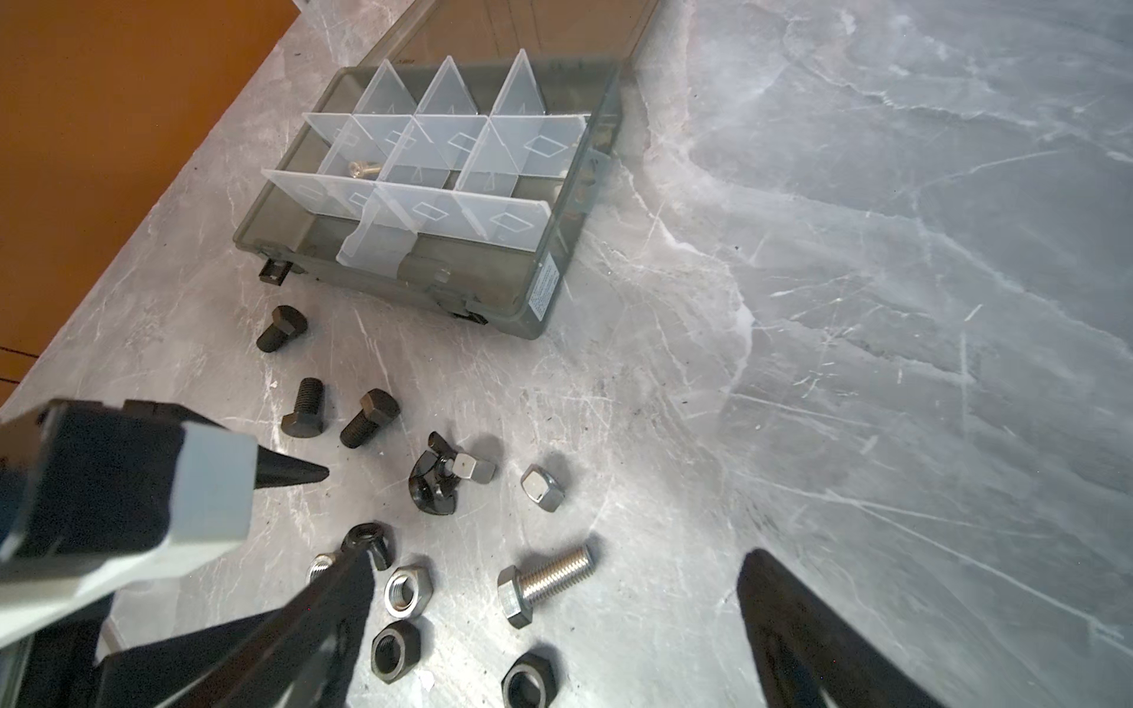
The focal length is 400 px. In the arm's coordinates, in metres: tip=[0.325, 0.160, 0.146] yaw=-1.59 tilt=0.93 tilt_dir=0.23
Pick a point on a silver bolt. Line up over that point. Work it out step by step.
Silver bolt: pixel (525, 591)
Going straight down, the gripper lands at: (628, 549)
Gap right in the picture ≈ -0.052 m
Gap up in the picture ≈ -0.018 m
Picture right, in the arm's axes = (cos(yaw), sin(yaw)) = (cos(-1.59), sin(-1.59)) = (-0.019, -1.000)
Picture up, in the arm's axes = (-sin(yaw), cos(yaw)) = (1.000, -0.019)
Move = gap right × picture right + gap up × picture up = -0.052 × (-0.019, -1.000) + (-0.018) × (1.000, -0.019) = (-0.017, 0.052) m
New position = tip + move = (0.325, 0.160) + (-0.017, 0.052) = (0.308, 0.212) m
Distance to move = √((-0.017)² + 0.052²) = 0.055 m
Lined up already (within 0.02 m)? 0.055 ≥ 0.02, so no
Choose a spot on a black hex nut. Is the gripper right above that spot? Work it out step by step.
Black hex nut: pixel (529, 684)
Going straight down, the gripper lands at: (628, 549)
Gap right in the picture ≈ -0.054 m
Gap up in the picture ≈ -0.057 m
Picture right, in the arm's axes = (cos(yaw), sin(yaw)) = (cos(-1.59), sin(-1.59)) = (-0.019, -1.000)
Picture up, in the arm's axes = (-sin(yaw), cos(yaw)) = (1.000, -0.019)
Move = gap right × picture right + gap up × picture up = -0.054 × (-0.019, -1.000) + (-0.057) × (1.000, -0.019) = (-0.056, 0.055) m
New position = tip + move = (0.325, 0.160) + (-0.056, 0.055) = (0.269, 0.215) m
Distance to move = √((-0.056)² + 0.055²) = 0.078 m
Lined up (within 0.02 m)? 0.078 ≥ 0.02, so no
